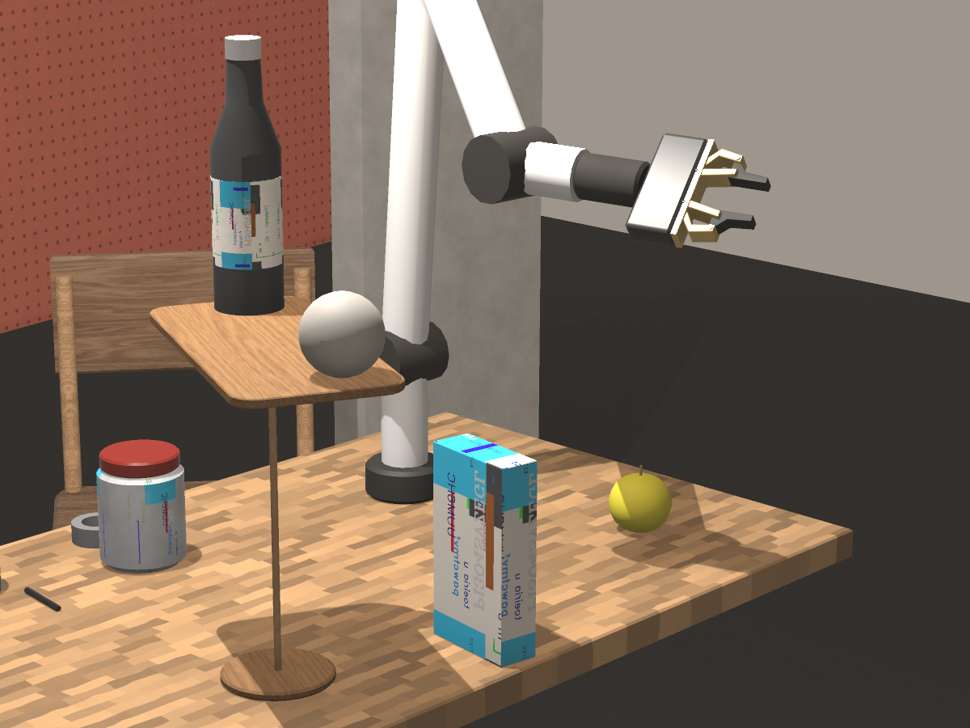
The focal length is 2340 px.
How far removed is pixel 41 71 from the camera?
645.9cm

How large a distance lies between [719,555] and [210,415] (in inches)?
142.56

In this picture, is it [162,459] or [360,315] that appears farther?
[162,459]

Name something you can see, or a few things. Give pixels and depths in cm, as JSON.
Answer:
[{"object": "bottle", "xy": [246, 191], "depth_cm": 194.9}]

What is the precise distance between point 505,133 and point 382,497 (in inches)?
18.53

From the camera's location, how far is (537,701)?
13.568 ft

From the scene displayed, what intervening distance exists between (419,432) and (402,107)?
340mm

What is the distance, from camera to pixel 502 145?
6.835 ft

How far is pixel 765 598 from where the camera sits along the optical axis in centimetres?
461.0

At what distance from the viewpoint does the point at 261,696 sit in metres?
1.93

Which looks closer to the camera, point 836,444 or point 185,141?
point 836,444

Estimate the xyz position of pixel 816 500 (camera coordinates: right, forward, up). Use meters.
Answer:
(0.733, 5.176, -0.301)

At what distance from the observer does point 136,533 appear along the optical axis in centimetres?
219.2

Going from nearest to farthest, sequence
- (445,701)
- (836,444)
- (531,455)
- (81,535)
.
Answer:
(445,701), (81,535), (531,455), (836,444)

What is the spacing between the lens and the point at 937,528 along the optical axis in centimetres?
500.3

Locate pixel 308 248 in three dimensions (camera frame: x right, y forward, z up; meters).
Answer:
(-0.285, 3.776, 0.186)

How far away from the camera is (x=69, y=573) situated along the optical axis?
2210 millimetres

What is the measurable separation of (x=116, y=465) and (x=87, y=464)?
3268 millimetres
